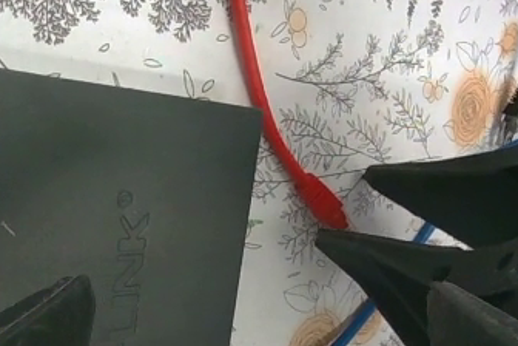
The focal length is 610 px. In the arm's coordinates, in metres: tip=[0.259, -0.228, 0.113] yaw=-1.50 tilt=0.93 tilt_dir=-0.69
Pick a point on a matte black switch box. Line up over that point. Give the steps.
Matte black switch box: at (116, 186)
Where the gripper would land: (117, 237)
Error right in the picture: about 0.000 m
Error up in the picture: about 0.017 m
Picture right, in the arm's axes = (cos(yaw), sin(yaw)) = (cos(-1.50), sin(-1.50)) = (0.071, -0.997)
Picture up, in the arm's axes = (-sin(yaw), cos(yaw)) = (0.997, 0.071)
Move = error right * picture right + error up * picture up = 0.000 * (0.071, -0.997) + 0.017 * (0.997, 0.071) = (0.017, 0.001) m
Target = tip + move = (0.259, -0.228) + (0.017, 0.001) = (0.276, -0.227) m
Length of the move = sqrt(0.017^2 + 0.001^2) = 0.017 m
Lined up already (within 0.02 m)? 0.017 < 0.02, so yes
